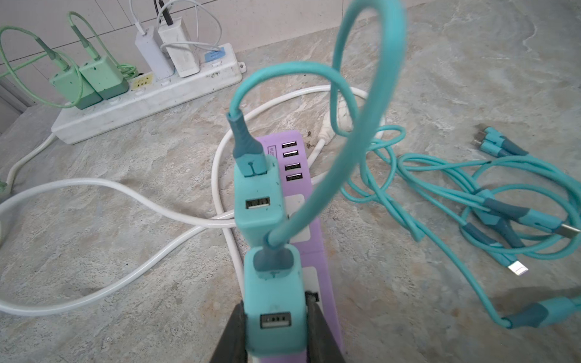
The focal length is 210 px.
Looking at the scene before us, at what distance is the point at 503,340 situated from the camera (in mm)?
128

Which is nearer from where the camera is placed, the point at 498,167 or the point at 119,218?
the point at 498,167

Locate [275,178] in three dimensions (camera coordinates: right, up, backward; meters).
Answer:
(-0.008, 0.001, -0.106)

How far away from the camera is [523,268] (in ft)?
0.49

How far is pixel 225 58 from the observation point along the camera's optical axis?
341mm

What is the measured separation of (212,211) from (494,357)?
0.751 feet

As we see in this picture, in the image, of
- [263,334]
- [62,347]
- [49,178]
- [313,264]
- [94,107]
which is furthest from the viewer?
[94,107]

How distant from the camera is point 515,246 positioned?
14.9cm

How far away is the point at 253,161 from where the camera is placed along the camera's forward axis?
10.1 centimetres

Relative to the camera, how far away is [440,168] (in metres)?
0.19

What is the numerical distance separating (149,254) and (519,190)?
0.33 meters

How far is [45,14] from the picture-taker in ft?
1.26

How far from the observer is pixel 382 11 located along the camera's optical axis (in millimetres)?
52

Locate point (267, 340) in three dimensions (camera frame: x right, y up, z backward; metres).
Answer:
(-0.008, -0.050, -0.069)

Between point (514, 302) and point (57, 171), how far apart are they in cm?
52.3

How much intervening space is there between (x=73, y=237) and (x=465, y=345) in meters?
0.36

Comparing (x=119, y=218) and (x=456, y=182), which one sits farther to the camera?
(x=119, y=218)
